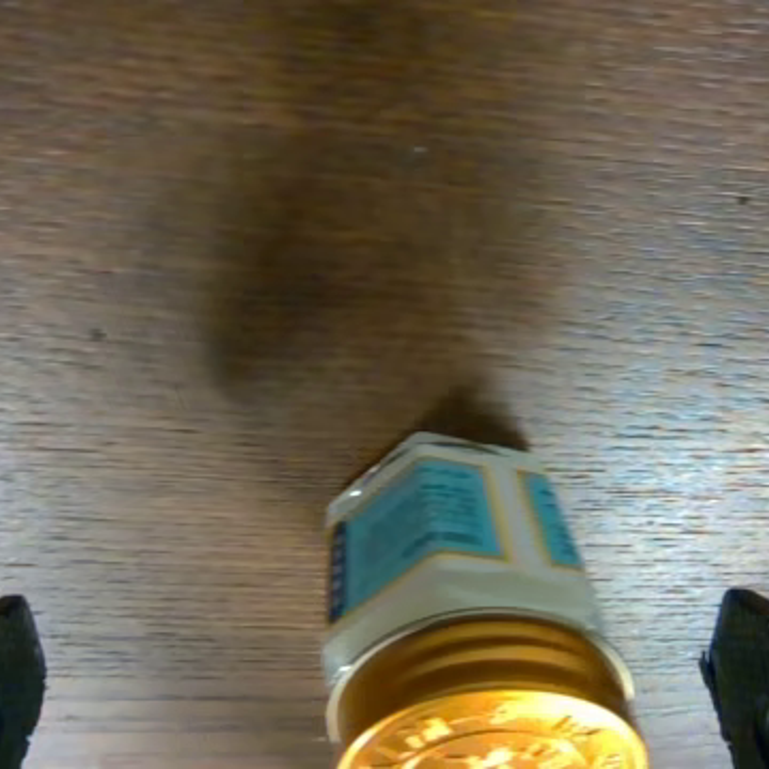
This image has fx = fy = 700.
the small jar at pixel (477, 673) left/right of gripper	right
